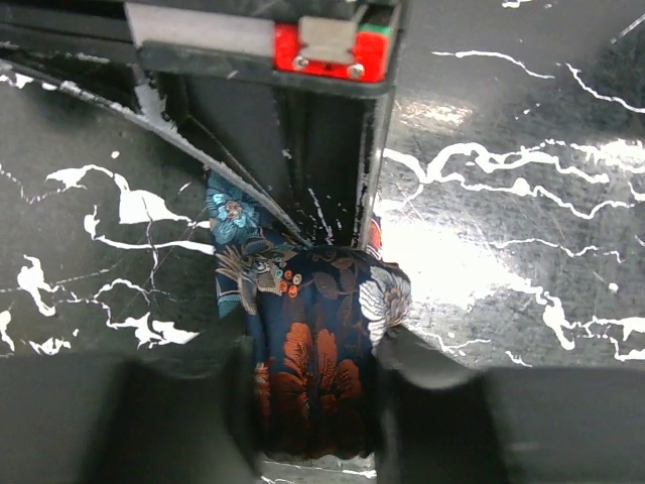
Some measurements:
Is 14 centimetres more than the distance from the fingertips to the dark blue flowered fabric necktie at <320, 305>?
Yep
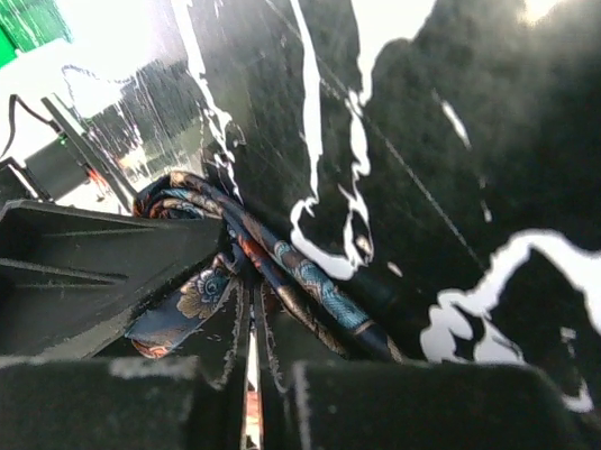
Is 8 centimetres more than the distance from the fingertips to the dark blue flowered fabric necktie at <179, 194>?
Yep
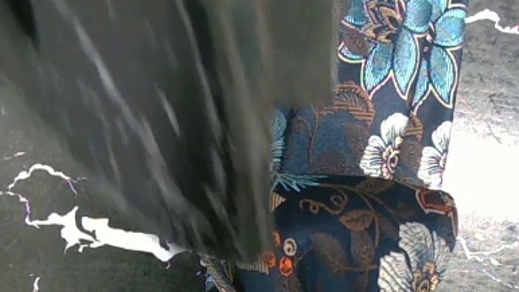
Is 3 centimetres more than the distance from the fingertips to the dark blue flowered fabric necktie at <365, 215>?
Nope
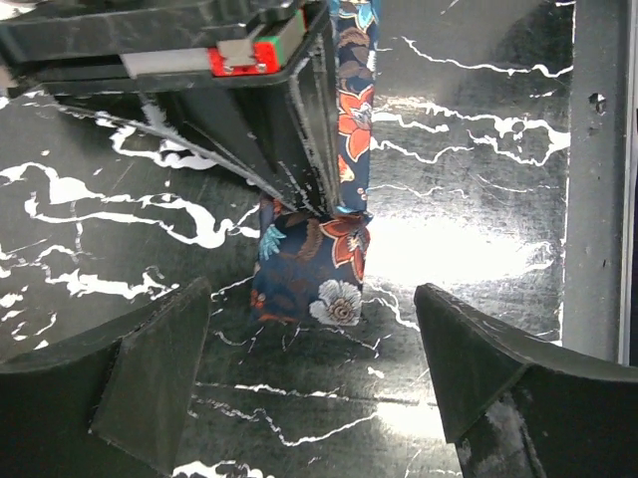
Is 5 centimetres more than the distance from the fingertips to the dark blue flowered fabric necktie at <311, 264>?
Yep
